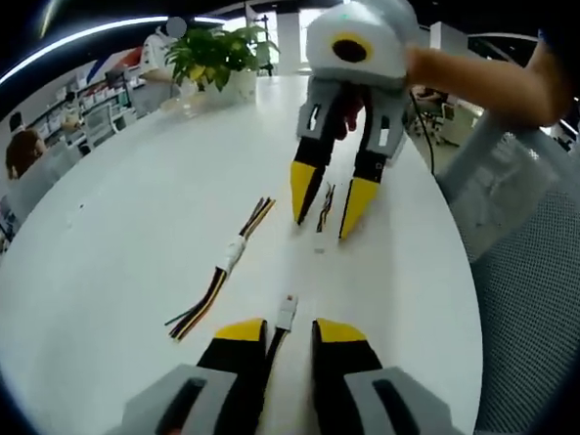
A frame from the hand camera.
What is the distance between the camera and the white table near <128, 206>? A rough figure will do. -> 23 centimetres
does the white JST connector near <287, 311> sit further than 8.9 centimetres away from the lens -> Yes
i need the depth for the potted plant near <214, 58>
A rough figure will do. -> 46 centimetres
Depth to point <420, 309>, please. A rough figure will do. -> 12 centimetres
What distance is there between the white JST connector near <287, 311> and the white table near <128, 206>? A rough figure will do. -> 27 centimetres
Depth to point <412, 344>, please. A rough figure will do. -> 11 centimetres
